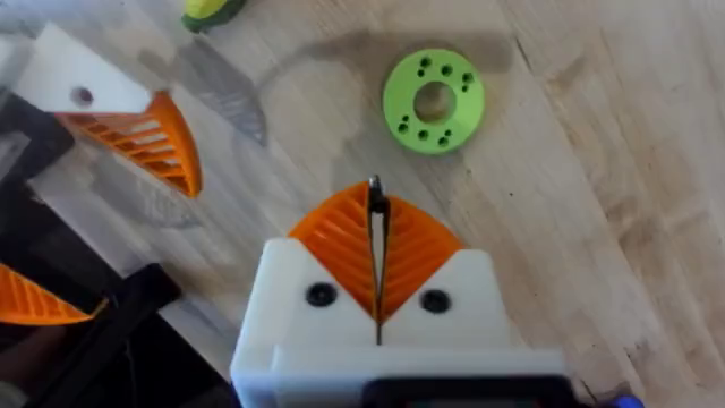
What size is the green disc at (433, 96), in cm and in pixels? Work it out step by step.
Real size ~ 8.8 cm
Edge pixels: (433, 49), (433, 153)
Size in the image = 153 - 49 = 104 px
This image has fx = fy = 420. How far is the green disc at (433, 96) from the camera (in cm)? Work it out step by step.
Distance from the camera = focal length * real size / size in the image = 420 * 8.8 / 104 = 35.5 cm
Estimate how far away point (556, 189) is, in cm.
40.8
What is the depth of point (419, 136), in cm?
37.4
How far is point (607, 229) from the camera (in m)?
0.424
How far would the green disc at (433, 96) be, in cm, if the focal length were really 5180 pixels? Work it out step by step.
Distance from the camera = focal length * real size / size in the image = 5180 * 8.8 / 104 = 438.3 cm
